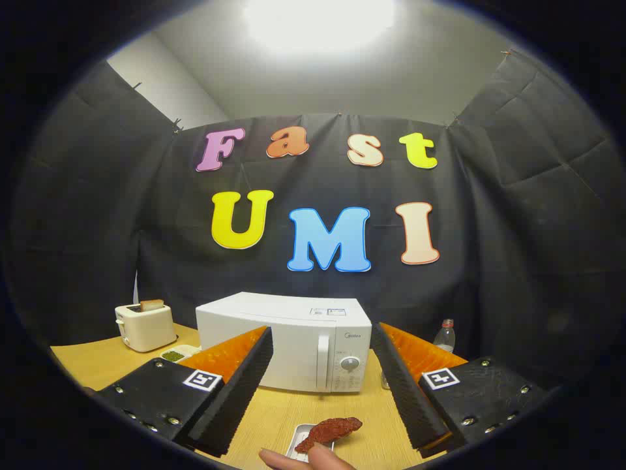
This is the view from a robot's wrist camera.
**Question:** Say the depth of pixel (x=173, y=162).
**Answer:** The camera is 1.042 m from pixel (x=173, y=162).

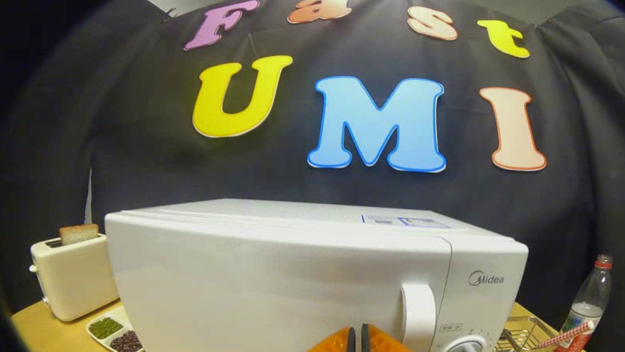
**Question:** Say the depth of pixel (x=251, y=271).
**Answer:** The camera is 0.156 m from pixel (x=251, y=271).

